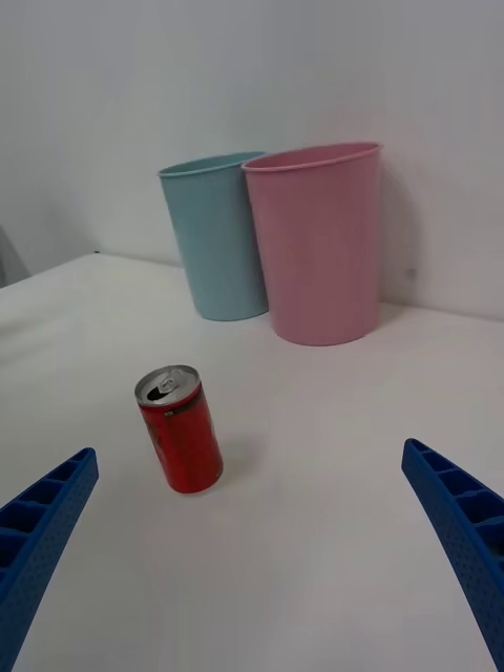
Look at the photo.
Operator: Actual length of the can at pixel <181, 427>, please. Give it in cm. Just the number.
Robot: 11
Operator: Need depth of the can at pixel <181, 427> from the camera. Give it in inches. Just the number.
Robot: 12
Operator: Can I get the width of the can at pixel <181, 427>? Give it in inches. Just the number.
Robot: 2
